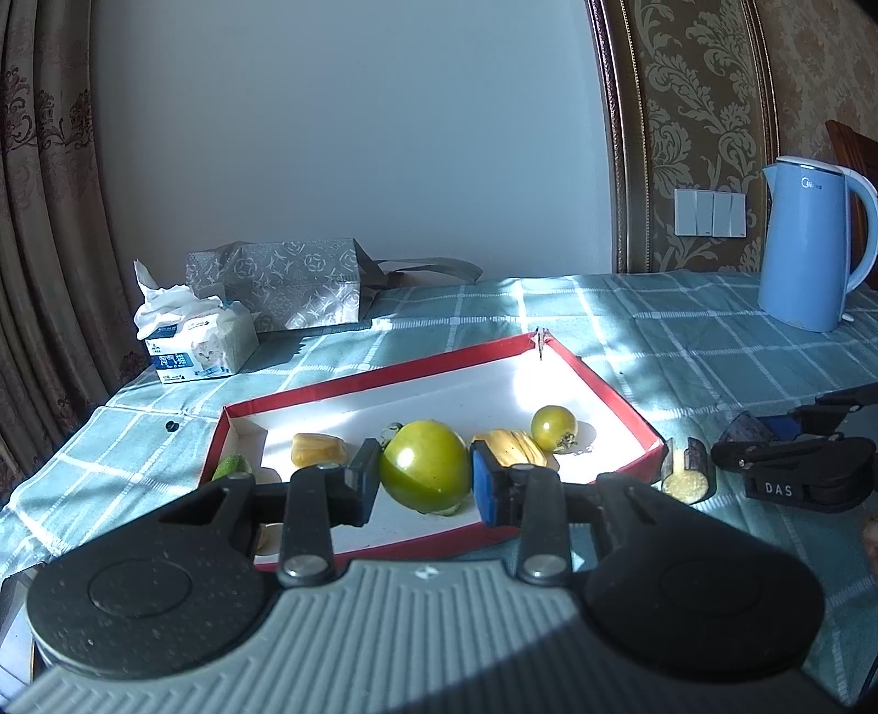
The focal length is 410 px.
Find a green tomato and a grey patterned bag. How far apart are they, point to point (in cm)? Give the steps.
Green tomato: pixel (425, 462), depth ≈ 13.3 cm
Grey patterned bag: pixel (291, 283), depth ≈ 55.7 cm
Gap in the image plane ≈ 23.2 cm
Depth gap = 55.7 - 13.3 = 42.4 cm
Distance = √(gap in the image plane² + depth gap²) = √(23.2² + 42.4²) = 48.3 cm
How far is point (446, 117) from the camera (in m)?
0.69
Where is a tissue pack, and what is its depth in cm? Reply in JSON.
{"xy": [212, 343], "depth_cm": 45.5}
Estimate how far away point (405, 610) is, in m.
0.05
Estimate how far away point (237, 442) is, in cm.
34.2
